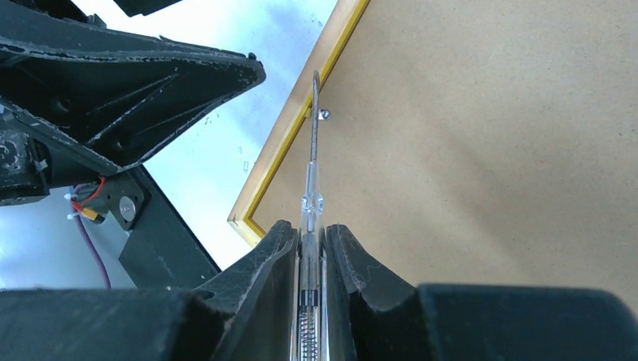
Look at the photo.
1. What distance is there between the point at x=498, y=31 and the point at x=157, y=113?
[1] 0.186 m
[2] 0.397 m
[1] 0.186 m
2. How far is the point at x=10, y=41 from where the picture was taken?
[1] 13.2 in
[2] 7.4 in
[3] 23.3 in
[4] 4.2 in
[4] 4.2 in
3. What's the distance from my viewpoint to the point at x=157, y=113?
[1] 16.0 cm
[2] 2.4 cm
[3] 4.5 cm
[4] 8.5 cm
[1] 16.0 cm
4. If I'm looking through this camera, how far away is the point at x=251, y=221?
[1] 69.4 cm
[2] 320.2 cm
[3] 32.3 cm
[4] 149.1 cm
[3] 32.3 cm
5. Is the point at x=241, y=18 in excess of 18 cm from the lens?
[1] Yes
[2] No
[1] Yes
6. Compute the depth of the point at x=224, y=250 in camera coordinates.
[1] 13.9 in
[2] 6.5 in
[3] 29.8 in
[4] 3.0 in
[1] 13.9 in
